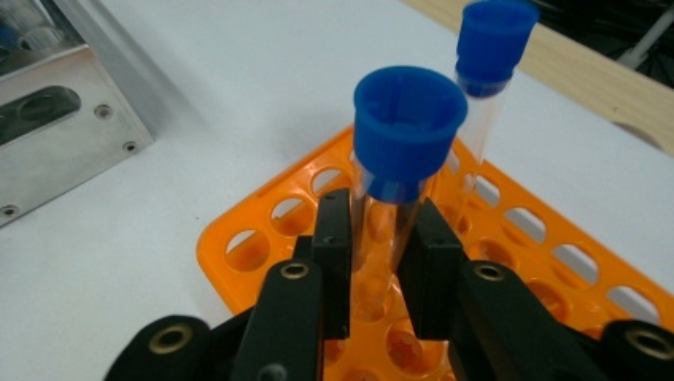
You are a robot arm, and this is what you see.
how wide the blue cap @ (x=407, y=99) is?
Best guess: 13 millimetres.

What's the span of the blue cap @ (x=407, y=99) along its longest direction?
Roughly 21 millimetres.

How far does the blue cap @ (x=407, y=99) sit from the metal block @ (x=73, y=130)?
204 millimetres

